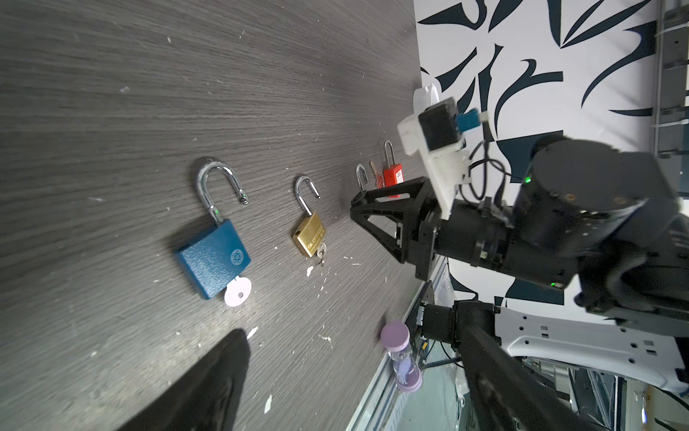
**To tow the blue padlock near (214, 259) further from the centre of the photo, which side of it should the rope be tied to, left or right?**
left

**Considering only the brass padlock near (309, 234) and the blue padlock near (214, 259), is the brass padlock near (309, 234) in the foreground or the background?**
the background

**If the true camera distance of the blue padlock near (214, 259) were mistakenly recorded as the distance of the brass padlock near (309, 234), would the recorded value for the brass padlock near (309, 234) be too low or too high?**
too low

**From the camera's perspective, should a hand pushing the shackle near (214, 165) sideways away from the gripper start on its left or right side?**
right

